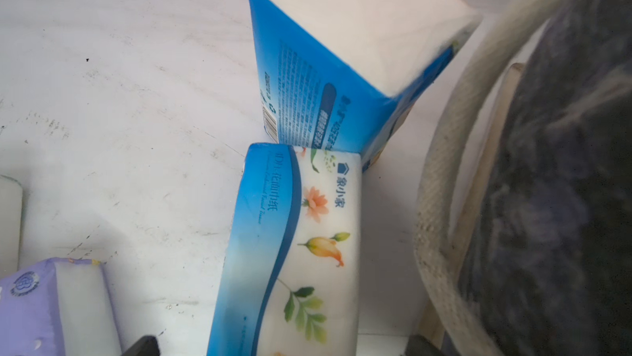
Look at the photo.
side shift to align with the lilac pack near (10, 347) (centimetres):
16 left
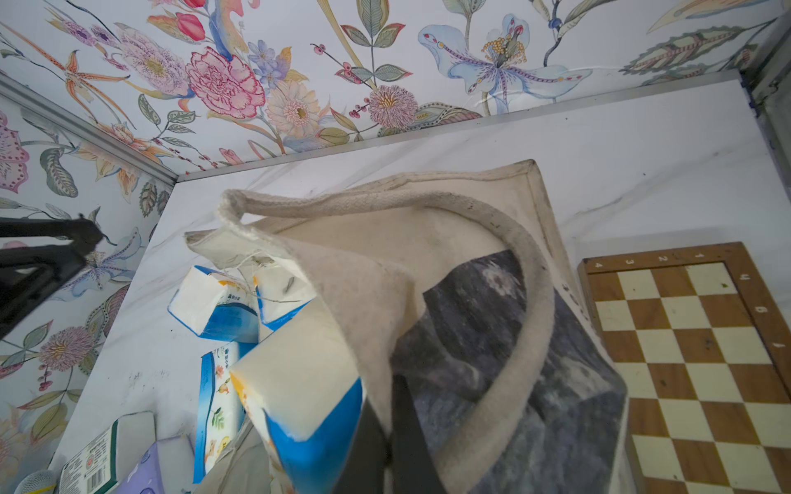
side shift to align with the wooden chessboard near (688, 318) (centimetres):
26 right
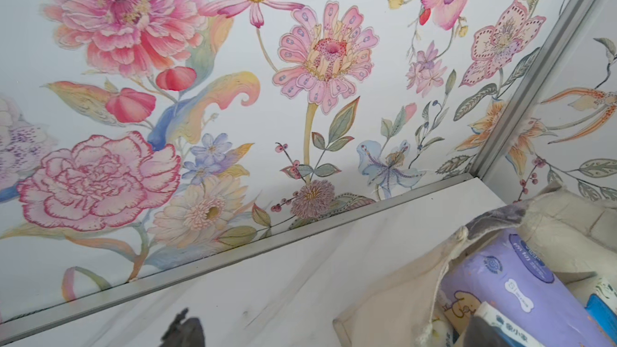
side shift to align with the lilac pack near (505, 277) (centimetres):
12 right
